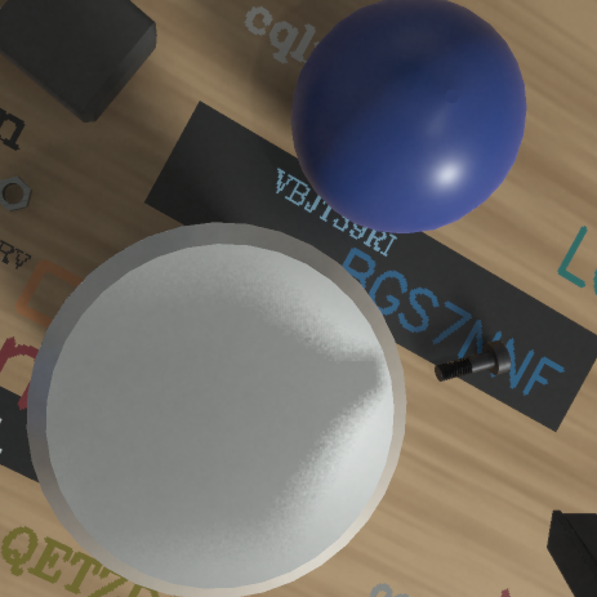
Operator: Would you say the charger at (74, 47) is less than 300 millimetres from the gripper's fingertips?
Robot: Yes
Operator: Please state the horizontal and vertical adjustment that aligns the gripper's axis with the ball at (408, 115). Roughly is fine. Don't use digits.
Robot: Thirty-nine millimetres right, thirty-nine millimetres up
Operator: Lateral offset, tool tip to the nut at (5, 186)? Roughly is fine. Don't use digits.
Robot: Seventy-six millimetres left
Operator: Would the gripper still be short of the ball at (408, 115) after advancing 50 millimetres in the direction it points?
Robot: Yes
